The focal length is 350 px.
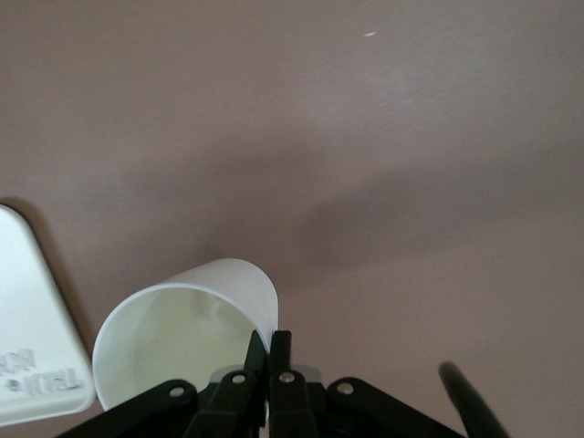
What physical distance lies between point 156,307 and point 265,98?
174mm

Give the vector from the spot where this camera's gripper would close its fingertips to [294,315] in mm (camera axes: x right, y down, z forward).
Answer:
(11, 27, 158)

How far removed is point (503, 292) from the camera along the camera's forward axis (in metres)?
0.303

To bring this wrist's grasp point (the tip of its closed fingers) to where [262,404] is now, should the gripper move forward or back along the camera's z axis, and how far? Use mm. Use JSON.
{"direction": "back", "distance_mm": 37}

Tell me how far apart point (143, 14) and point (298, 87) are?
131 mm

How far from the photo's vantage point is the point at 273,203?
29.7cm

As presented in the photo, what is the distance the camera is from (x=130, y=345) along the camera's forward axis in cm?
17.0

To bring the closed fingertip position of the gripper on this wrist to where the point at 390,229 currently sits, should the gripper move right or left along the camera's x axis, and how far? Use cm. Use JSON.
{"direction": "right", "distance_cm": 9.1}

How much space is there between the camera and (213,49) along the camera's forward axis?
270 millimetres

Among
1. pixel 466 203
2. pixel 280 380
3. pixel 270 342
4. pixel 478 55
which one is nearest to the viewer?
pixel 280 380

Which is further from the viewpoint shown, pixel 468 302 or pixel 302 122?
pixel 468 302

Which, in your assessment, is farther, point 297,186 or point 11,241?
point 11,241

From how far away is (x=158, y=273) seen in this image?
320 millimetres

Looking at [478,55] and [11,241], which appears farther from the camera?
[11,241]

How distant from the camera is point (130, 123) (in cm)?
28.8

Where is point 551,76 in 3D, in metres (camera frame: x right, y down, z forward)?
(0.191, -0.107, 0.259)

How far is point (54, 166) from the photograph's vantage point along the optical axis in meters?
0.302

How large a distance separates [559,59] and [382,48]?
12.9cm

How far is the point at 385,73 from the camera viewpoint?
266 millimetres

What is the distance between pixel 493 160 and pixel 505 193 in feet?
0.099

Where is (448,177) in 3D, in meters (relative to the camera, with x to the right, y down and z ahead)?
(0.124, -0.035, 0.282)

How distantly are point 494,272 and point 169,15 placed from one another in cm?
33.4

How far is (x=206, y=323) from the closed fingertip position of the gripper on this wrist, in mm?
82

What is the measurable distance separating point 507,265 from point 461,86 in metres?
0.153

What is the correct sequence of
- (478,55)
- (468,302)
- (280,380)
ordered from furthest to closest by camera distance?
(468,302) > (478,55) > (280,380)

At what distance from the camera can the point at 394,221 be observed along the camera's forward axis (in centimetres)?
29.4

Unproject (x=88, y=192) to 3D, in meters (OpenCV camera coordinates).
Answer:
(-0.179, -0.025, 0.305)
